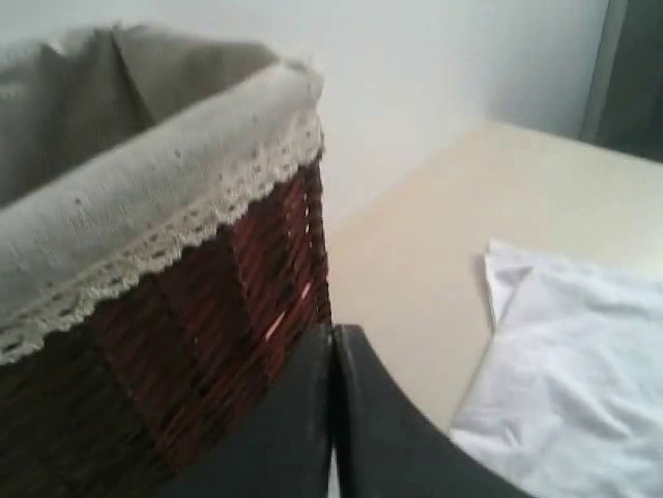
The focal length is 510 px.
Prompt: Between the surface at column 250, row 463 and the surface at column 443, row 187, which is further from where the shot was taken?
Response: It would be the surface at column 443, row 187.

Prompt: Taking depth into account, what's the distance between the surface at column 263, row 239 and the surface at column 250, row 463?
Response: Close to 25.6 centimeters.

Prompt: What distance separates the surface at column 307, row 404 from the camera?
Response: Roughly 8.2 centimeters from the viewpoint.

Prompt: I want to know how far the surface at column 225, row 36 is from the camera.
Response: Roughly 53.4 centimeters.

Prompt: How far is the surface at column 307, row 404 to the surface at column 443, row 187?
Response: My estimate is 77.0 centimeters.

